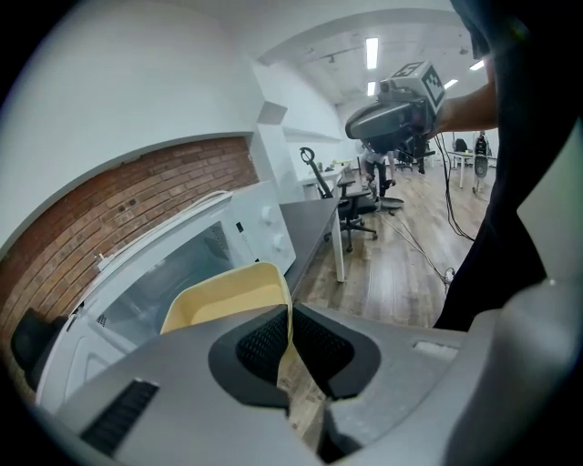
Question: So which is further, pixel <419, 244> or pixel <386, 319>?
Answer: Pixel <419, 244>

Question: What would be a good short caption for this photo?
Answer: Robot gripper at work in an office

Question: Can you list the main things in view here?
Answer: Gripper, microwave, yellow container, desk, office chairs, person, brick wall

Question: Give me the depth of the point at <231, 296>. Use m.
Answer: 0.164 m

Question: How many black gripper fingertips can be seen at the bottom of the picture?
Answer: Two

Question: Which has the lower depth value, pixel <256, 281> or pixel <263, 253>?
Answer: Pixel <256, 281>

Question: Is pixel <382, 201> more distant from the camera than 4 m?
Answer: No

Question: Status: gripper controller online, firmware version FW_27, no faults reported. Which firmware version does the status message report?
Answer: FW_27

